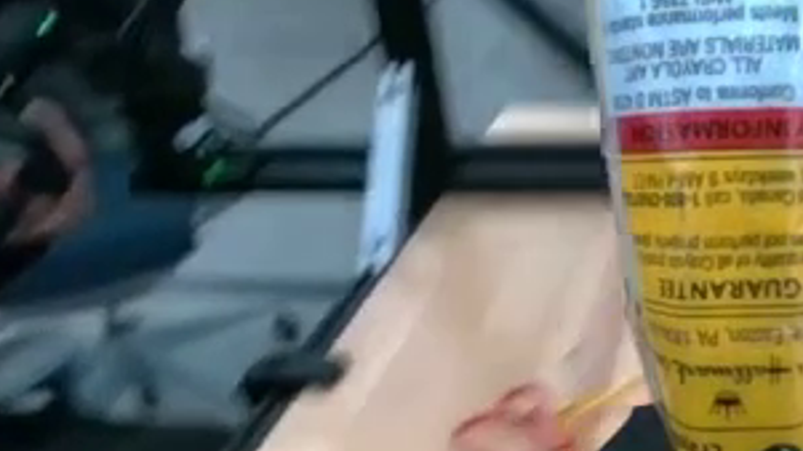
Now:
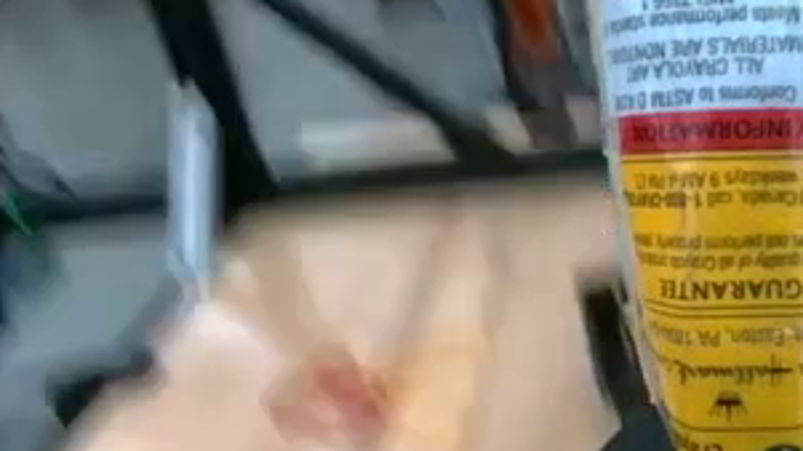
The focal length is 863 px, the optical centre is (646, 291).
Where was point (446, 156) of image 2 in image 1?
hidden
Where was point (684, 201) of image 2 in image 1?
moved
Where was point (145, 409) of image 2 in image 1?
[333, 414]
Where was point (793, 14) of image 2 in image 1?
moved
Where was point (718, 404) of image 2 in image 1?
moved
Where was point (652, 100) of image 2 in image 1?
moved
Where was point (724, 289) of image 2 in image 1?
moved
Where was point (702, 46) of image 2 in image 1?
moved
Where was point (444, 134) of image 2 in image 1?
hidden
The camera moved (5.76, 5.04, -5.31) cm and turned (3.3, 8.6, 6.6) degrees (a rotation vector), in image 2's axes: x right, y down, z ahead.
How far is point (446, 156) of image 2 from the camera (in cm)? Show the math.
Same point in image 1: hidden, so can't triangulate
Depth ≈ 74.6 cm
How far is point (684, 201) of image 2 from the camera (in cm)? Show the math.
Same point in image 1: it moved, so can't triangulate
Depth ≈ 8.1 cm
